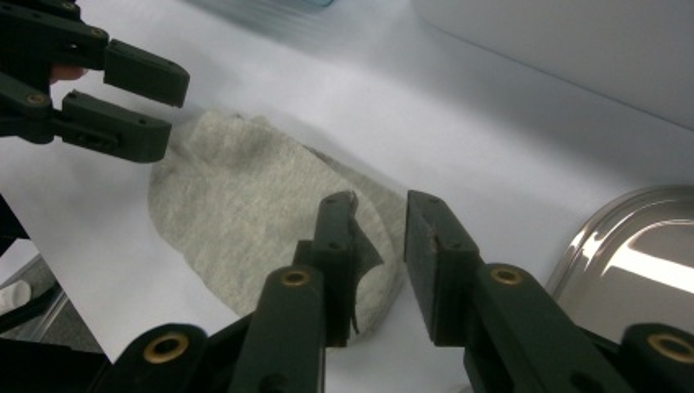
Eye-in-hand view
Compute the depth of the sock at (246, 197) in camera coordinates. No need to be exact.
The camera is separated from the sock at (246, 197) by 17 centimetres.

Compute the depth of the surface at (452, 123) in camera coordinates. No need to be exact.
The camera is separated from the surface at (452, 123) by 16 centimetres.

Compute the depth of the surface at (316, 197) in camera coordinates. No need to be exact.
The camera is separated from the surface at (316, 197) by 15 centimetres.

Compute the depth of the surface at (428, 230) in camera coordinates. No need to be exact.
The camera is separated from the surface at (428, 230) by 8 centimetres.

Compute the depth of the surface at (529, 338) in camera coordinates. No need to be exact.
The camera is separated from the surface at (529, 338) by 5 centimetres.

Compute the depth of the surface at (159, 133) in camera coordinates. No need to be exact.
The camera is separated from the surface at (159, 133) by 16 centimetres.

